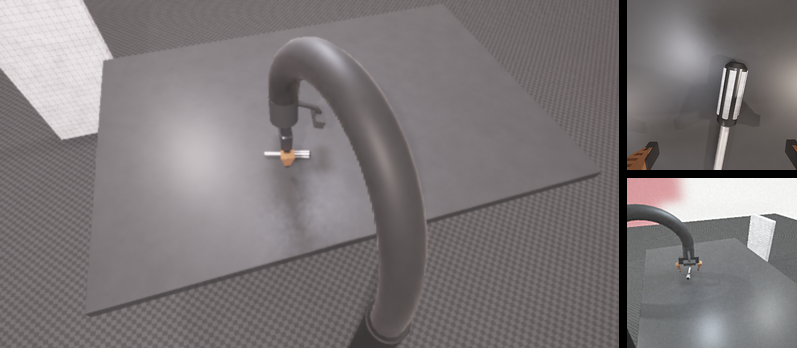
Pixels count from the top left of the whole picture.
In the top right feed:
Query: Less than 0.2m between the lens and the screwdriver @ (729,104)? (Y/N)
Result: Y.
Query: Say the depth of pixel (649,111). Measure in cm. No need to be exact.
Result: The camera is 13cm from pixel (649,111).
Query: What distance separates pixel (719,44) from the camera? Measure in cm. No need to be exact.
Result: The camera is 11cm from pixel (719,44).
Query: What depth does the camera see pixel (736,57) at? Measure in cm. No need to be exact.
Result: Close to 12cm.
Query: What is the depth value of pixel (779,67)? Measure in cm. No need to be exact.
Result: Close to 12cm.
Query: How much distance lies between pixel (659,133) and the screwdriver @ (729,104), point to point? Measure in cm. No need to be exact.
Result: Around 8cm, point to point.
